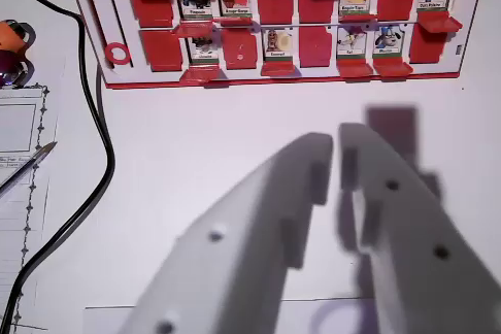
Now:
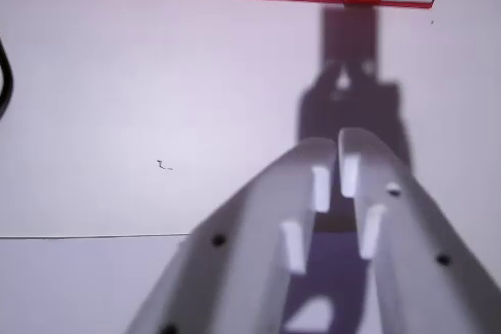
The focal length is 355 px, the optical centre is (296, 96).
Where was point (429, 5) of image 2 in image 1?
[456, 75]
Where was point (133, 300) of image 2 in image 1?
out of view
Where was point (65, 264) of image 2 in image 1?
hidden
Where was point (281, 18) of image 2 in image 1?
[329, 96]
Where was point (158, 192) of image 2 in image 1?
hidden
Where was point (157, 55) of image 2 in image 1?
[228, 134]
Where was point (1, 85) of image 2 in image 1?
[106, 167]
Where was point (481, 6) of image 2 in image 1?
out of view
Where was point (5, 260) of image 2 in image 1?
[95, 330]
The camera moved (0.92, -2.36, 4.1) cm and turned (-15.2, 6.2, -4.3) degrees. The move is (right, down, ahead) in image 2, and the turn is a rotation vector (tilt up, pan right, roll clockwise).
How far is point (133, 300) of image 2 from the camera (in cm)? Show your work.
Same point in image 1: out of view, so can't triangulate
Estimated depth ≈ 25.9 cm
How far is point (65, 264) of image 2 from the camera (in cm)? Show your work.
Same point in image 1: hidden, so can't triangulate
Estimated depth ≈ 25.3 cm
